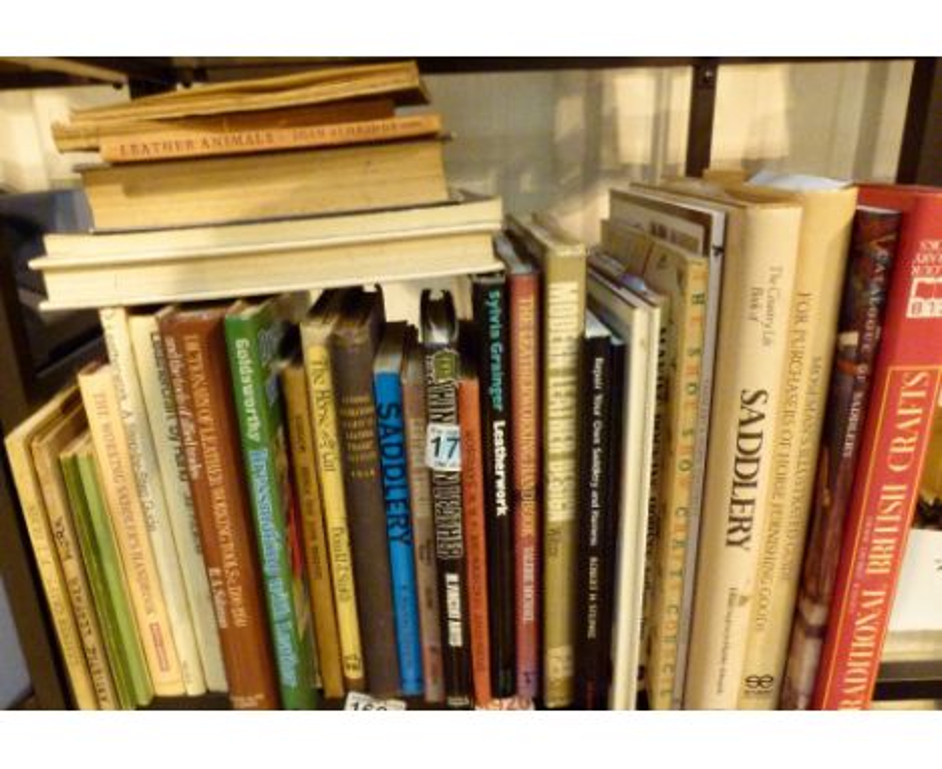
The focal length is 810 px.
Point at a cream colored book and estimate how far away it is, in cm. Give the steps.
Location: (796, 419)
Edges: (763, 705), (824, 182)
Size in pixels = sqrt((824 - 763)**2 + (705 - 182)**2) = 527 px
Real size ~ 28.5 cm
Depth = focal length * real size / size in pixels = 810 * 28.5 / 527 = 43.8 cm
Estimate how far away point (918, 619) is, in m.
0.507
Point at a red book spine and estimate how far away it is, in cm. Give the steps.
Location: (524, 474)
Edges: (524, 276), (528, 695)
Size in pixels = sqrt((528 - 524)**2 + (695 - 276)**2) = 419 px
Real size ~ 23.0 cm
Depth = focal length * real size / size in pixels = 810 * 23.0 / 419 = 44.5 cm
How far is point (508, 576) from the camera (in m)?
0.470
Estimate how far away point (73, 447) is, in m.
0.463
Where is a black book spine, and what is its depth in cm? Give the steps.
Location: (498, 472)
Edges: (490, 278), (506, 693)
Size in pixels = sqrt((506 - 490)**2 + (693 - 278)**2) = 415 px
Real size ~ 22.6 cm
Depth = focal length * real size / size in pixels = 810 * 22.6 / 415 = 44.1 cm
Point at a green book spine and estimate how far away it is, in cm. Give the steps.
Location: (270, 496)
Edges: (246, 306), (302, 709)
Size in pixels = sqrt((302 - 246)**2 + (709 - 306)**2) = 407 px
Real size ~ 22.4 cm
Depth = focal length * real size / size in pixels = 810 * 22.4 / 407 = 44.6 cm
